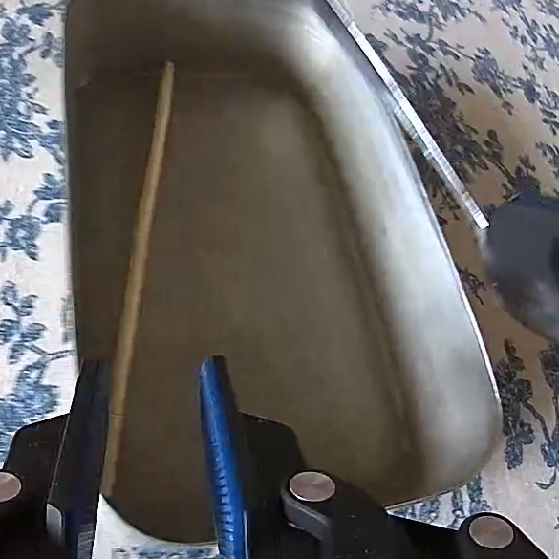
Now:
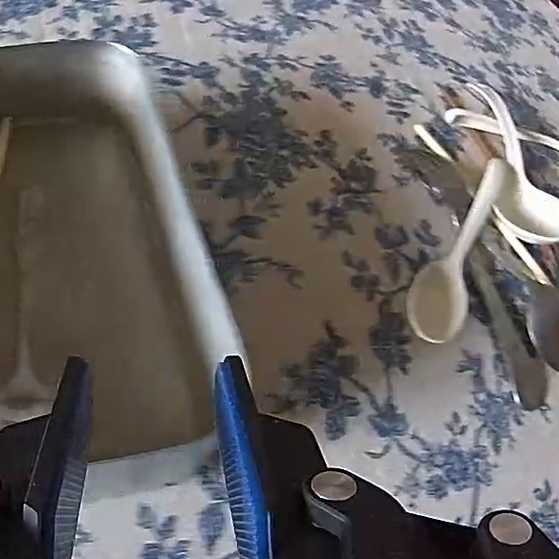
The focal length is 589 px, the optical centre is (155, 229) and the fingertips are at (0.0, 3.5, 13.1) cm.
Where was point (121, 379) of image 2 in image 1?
[311, 394]
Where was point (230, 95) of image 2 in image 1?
[401, 75]
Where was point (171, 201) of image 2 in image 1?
[388, 185]
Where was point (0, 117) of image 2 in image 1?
[162, 61]
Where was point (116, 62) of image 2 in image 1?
[307, 15]
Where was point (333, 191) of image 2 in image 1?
[504, 198]
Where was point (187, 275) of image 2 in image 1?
[403, 276]
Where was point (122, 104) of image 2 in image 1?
[314, 65]
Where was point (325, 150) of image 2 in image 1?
[494, 152]
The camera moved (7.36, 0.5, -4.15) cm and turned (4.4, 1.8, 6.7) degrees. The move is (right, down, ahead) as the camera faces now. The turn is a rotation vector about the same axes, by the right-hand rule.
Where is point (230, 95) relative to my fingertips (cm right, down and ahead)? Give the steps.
Match in image 1: (401, 75)
Lens distortion: too large to triangulate
Estimated depth ≈ 35.9 cm
Right of the camera ≈ 4.7 cm
Down from the camera ≈ -8.4 cm
Offset = (right, down, depth) − fingertips = (4.7, -8.4, 35.9) − (0.0, 3.5, 13.1) = (4.7, -11.9, 22.8) cm
Between the fingers? no
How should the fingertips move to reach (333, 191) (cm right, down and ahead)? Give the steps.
Match in image 1: (504, 198)
Lens distortion: too large to triangulate
Estimated depth ≈ 31.7 cm
Right of the camera ≈ 9.9 cm
Down from the camera ≈ -2.1 cm
Offset = (right, down, depth) − fingertips = (9.9, -2.1, 31.7) − (0.0, 3.5, 13.1) = (9.9, -5.6, 18.6) cm
Between the fingers? no
